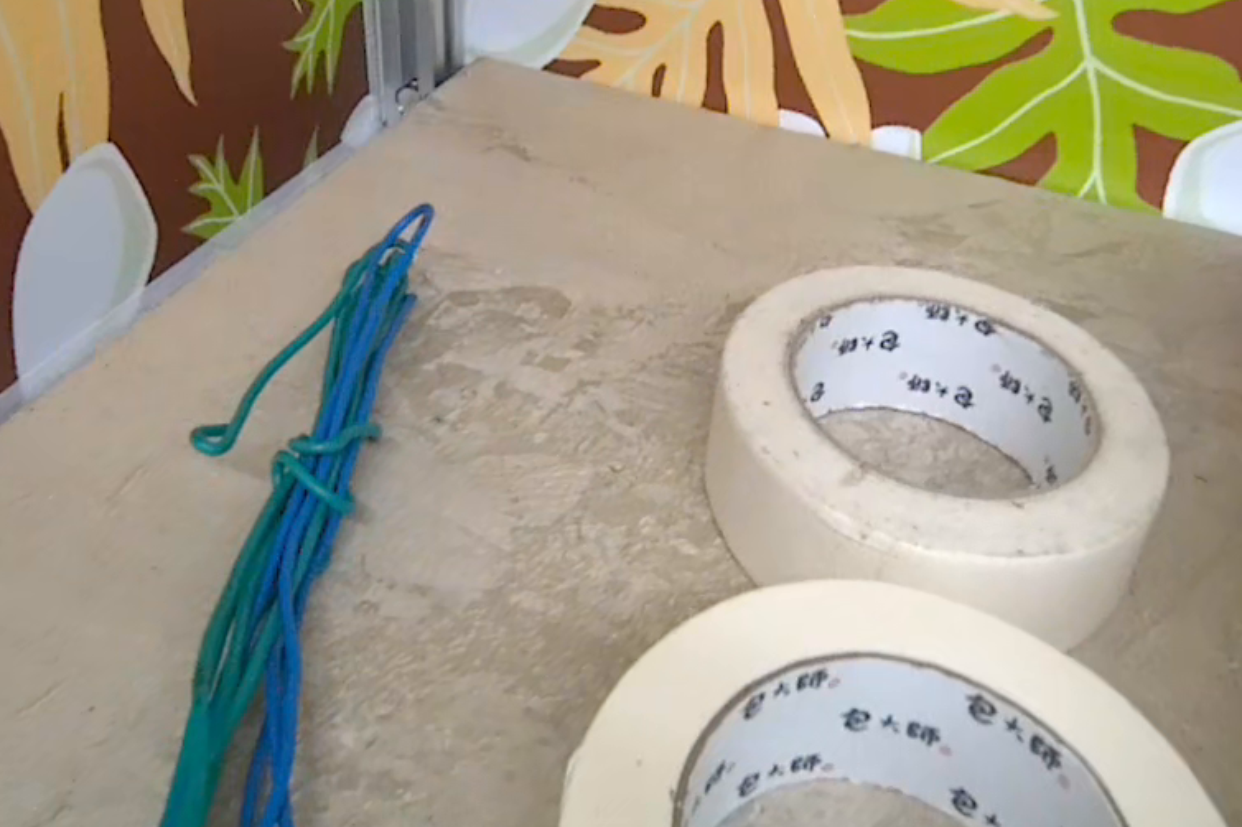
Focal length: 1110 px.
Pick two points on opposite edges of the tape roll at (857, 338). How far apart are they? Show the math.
Real size: about 10.7 cm
Opposite edges: (716, 398), (1163, 493)
Size in the image = sqrt((1163 - 716)^2 + (493 - 398)^2) = 457 px
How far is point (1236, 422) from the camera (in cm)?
34.9
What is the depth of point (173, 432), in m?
0.30
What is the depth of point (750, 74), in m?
0.53
